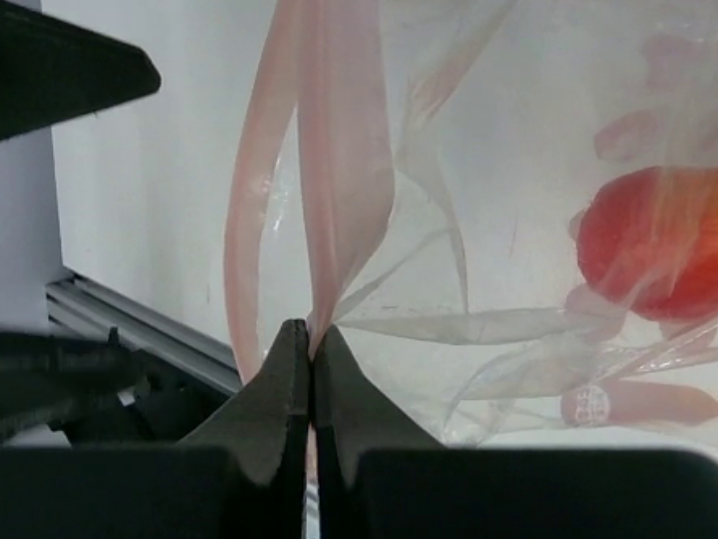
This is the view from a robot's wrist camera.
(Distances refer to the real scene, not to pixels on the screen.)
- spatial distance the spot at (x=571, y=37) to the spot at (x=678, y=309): 14 centimeters
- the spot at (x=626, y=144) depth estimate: 32 centimeters
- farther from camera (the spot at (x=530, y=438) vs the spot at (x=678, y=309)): the spot at (x=530, y=438)
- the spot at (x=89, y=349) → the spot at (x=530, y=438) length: 32 centimeters
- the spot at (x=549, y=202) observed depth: 35 centimeters
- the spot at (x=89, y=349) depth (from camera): 11 centimeters
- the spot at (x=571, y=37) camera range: 32 centimeters
